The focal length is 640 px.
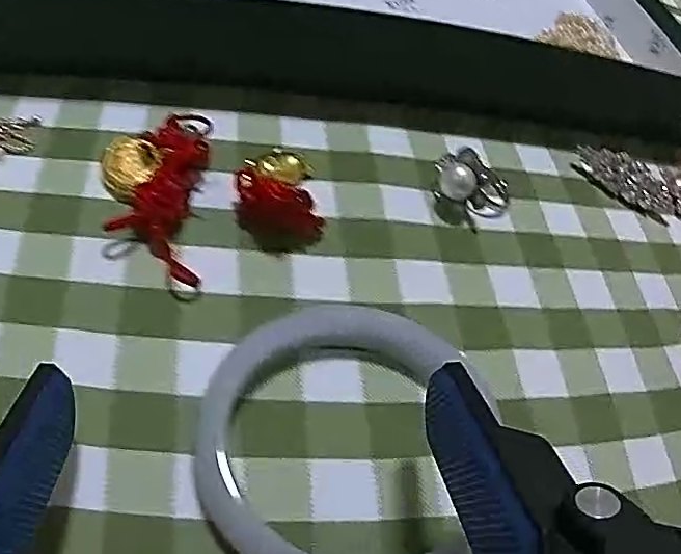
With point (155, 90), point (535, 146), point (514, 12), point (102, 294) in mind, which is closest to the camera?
point (102, 294)

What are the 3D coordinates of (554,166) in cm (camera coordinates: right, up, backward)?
(7.9, 3.8, -22.3)

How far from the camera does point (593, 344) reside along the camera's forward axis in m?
0.18

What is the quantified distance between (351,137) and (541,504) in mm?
147

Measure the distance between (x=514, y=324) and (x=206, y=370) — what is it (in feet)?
0.28

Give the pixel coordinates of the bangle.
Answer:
(335, 459)

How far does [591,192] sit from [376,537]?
149 millimetres

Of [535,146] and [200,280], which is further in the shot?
[535,146]

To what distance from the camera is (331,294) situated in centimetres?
16.6

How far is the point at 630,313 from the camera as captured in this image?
18.7cm

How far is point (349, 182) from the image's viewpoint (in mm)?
192

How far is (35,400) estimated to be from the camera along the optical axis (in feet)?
0.32

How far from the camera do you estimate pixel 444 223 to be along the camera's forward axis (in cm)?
19.1

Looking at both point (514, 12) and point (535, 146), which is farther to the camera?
point (514, 12)

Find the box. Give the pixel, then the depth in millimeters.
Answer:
[304, 54], 200 millimeters

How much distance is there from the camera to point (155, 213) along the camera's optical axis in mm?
158

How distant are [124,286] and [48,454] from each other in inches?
2.42

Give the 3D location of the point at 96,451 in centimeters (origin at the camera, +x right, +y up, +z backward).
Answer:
(-5.0, -3.8, -12.5)

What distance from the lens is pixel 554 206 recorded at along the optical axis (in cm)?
21.0
